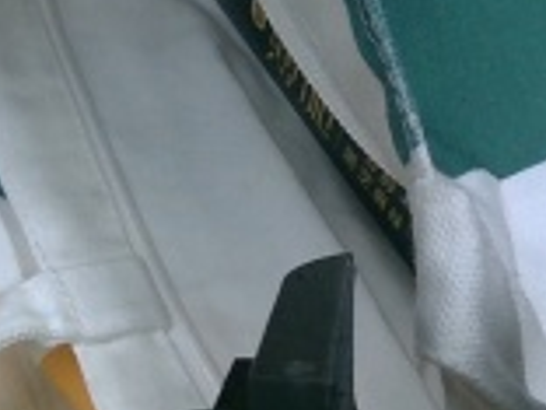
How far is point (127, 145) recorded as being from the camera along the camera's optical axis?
0.767ft

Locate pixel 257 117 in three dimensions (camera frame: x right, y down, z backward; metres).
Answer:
(-0.004, -0.026, -0.239)

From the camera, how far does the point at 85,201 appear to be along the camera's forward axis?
0.223 metres

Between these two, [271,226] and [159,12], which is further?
[159,12]

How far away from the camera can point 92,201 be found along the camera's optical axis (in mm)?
223

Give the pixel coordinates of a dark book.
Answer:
(302, 99)

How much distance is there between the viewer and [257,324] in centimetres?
20.7

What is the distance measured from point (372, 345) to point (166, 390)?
0.193 ft

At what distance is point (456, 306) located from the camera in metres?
0.095

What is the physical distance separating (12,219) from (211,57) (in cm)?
7.8

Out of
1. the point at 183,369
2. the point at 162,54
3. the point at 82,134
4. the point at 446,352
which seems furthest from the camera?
the point at 162,54

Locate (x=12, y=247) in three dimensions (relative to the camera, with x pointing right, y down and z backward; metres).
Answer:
(-0.068, 0.012, -0.215)

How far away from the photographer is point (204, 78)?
0.246m

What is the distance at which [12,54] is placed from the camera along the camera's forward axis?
0.780 feet

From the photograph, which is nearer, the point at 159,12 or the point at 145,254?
the point at 145,254

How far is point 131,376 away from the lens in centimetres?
19.8

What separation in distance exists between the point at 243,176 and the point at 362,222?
0.132 feet

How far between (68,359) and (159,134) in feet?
0.236
